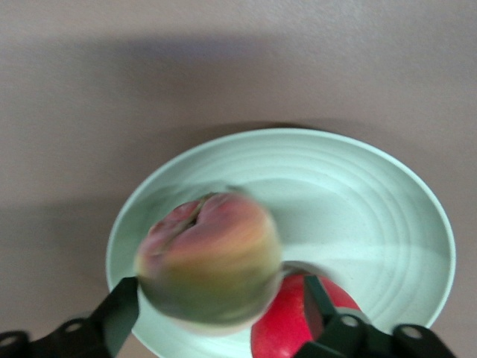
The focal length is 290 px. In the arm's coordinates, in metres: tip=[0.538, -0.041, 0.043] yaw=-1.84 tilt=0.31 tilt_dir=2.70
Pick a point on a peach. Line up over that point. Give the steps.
Peach: at (210, 257)
Going straight down, the gripper lands at: (221, 285)
Gap right in the image ~ -0.002 m
Gap up in the image ~ 0.035 m
Image right, in the arm's axes = (cos(yaw), sin(yaw)) = (cos(-1.84), sin(-1.84)) = (-0.266, -0.964)
Image up, in the arm's axes = (-sin(yaw), cos(yaw)) = (0.964, -0.266)
Move = gap right * image right + gap up * image up = -0.002 * (-0.266, -0.964) + 0.035 * (0.964, -0.266) = (0.034, -0.007) m
New position = tip + move = (0.538, -0.041) + (0.034, -0.007) = (0.572, -0.048) m
Distance to move = sqrt(0.034**2 + (-0.007)**2) = 0.035 m
Lined up before moving (within 0.02 m)? 0.035 >= 0.02, so no
